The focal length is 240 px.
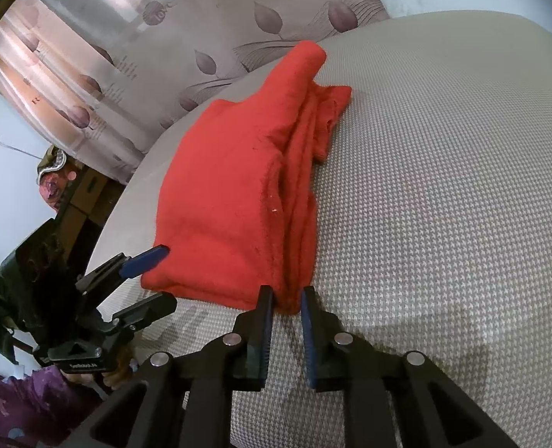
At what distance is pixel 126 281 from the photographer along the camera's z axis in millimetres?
287

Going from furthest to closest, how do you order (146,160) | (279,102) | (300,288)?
(146,160), (279,102), (300,288)

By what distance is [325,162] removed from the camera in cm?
17.9

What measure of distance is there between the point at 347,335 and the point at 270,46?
0.571 meters

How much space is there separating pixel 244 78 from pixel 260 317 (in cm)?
57.5

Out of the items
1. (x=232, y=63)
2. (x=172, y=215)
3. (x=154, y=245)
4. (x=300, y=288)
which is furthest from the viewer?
(x=232, y=63)

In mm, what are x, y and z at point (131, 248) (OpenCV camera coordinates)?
(-244, 40, 348)

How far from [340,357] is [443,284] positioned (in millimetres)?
62

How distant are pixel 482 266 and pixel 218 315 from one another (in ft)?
0.545

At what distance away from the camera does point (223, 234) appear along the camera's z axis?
0.147m

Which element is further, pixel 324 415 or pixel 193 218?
pixel 193 218

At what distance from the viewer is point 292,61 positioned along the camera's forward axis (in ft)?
0.539

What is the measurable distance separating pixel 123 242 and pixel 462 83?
0.566 metres

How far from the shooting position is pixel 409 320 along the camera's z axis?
3.55 inches

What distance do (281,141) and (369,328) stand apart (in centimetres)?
12.1

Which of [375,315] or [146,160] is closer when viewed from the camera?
[375,315]

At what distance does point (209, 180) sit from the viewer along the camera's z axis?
168 mm

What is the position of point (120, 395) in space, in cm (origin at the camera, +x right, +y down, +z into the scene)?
(-4.6, 4.9, 4.4)

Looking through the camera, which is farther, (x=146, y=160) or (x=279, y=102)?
(x=146, y=160)

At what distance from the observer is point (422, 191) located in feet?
0.389

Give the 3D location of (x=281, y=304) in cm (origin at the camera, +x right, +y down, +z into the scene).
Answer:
(0.2, 4.3, 12.3)

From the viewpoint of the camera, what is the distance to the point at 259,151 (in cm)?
14.2

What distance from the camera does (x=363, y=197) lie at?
142mm
